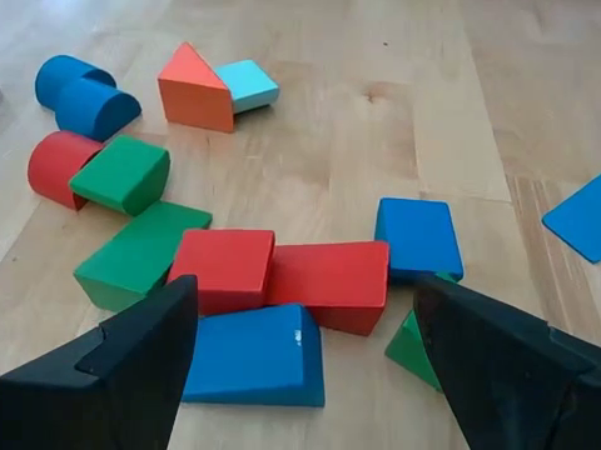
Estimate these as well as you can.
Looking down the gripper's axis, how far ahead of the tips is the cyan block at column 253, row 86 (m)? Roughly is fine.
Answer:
0.15
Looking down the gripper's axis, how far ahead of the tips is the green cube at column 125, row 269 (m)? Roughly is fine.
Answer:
0.04
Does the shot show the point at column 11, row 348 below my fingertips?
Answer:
yes
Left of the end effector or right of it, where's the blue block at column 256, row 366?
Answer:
left
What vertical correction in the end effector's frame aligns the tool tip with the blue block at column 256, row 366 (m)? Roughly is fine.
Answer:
down by 0.03
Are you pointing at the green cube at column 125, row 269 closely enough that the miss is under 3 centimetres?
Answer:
no
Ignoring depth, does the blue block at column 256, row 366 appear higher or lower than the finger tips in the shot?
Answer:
lower
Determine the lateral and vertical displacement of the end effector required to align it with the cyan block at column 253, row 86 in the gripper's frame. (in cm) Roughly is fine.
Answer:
left by 2, up by 5
